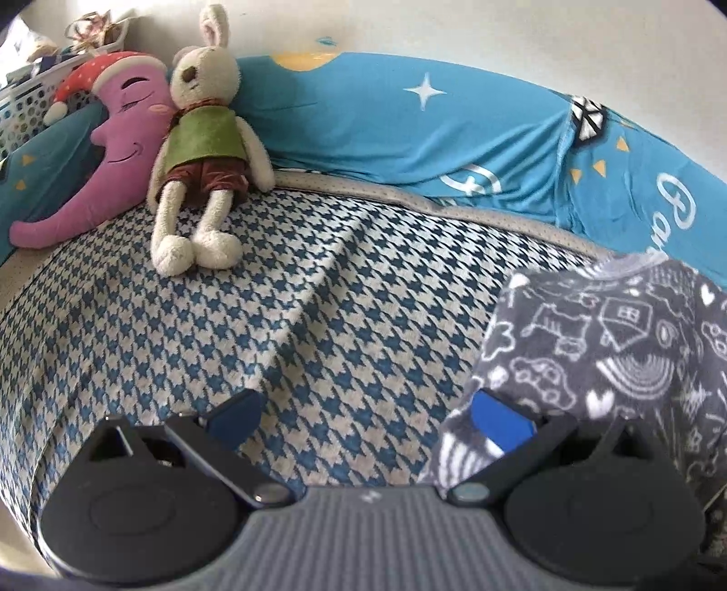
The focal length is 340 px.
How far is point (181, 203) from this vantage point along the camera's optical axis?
319mm

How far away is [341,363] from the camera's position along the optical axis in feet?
0.85

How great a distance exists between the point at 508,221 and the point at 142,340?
413 mm

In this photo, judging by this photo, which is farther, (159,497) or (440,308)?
(440,308)

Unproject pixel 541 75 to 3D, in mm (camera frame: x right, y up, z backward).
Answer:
(229, 319, -337)

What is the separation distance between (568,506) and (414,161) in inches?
16.00

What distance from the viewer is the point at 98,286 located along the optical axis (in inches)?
10.85

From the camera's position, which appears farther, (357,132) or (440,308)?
(357,132)

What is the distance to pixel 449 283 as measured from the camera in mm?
312

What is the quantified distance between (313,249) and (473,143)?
0.23 metres

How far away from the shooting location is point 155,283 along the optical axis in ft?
0.98

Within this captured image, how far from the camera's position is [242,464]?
0.07 m

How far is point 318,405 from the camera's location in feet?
0.77

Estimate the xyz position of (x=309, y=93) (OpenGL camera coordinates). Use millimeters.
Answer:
(-86, 288, -382)

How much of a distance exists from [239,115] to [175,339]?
0.35 metres

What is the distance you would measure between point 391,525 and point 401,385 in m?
0.20

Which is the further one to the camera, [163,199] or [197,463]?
[163,199]

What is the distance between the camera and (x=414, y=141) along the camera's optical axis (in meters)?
0.38

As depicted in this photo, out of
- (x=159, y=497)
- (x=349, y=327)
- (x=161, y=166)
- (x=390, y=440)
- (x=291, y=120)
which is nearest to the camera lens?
(x=159, y=497)

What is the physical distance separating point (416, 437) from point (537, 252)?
0.26 metres

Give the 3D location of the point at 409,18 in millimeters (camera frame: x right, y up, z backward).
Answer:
(50, 405, -341)

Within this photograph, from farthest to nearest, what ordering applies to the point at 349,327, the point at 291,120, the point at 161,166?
1. the point at 291,120
2. the point at 161,166
3. the point at 349,327

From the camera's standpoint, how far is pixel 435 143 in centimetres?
37.3
